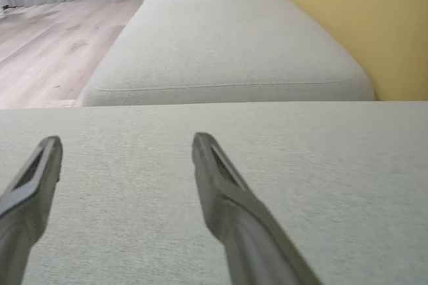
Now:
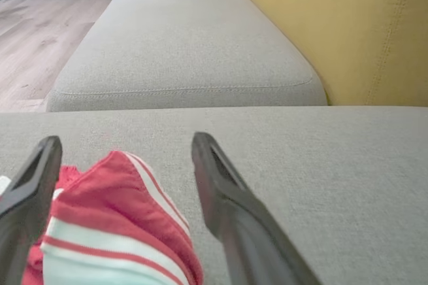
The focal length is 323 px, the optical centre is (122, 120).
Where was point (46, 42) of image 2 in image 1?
[77, 44]
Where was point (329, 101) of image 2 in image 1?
[378, 97]
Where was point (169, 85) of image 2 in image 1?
[207, 81]
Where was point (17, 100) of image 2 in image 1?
[50, 100]
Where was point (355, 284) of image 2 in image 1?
[425, 278]
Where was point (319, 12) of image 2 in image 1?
[365, 6]
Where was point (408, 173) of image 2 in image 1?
out of view
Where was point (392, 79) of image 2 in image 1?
out of view
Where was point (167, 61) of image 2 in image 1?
[204, 57]
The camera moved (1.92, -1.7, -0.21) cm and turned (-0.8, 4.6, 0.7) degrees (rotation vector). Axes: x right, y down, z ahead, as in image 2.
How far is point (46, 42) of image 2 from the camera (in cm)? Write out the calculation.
Match in image 1: (77, 44)
Lens distortion: small
Without the rotation = (77, 44) rotated by (0.8, -4.6, -0.7) degrees = (49, 39)
Parallax in x = 49 - 46 = 3 px, too small to triangulate
Depth ~ 215.9 cm
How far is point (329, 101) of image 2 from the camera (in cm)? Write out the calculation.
Match in image 1: (378, 97)
Lens distortion: too large to triangulate
Depth ~ 62.8 cm
